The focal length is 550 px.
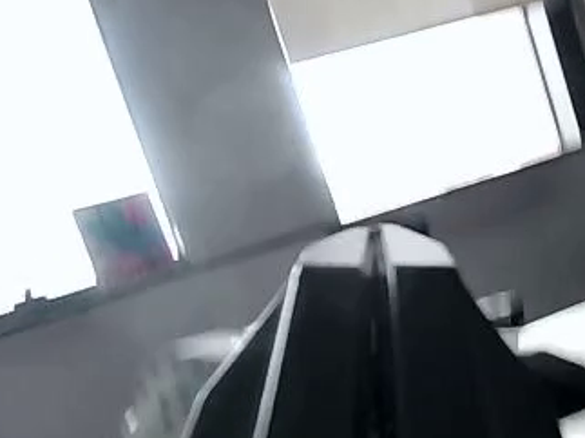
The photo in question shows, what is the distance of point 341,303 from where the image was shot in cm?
7.1

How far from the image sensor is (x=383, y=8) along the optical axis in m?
1.896

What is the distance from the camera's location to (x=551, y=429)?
0.061m

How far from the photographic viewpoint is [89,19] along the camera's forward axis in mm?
1814

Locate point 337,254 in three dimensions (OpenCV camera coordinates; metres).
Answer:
(0.007, 0.005, 0.080)

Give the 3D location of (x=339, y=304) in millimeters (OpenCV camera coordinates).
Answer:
(6, 11, 70)

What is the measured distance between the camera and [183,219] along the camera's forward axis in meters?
1.686

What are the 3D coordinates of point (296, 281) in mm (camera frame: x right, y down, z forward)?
(1, 8, 74)

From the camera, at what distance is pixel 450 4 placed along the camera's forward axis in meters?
1.928

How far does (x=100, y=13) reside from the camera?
167.2 cm

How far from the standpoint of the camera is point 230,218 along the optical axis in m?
1.696

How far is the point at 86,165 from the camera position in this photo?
1.802 meters
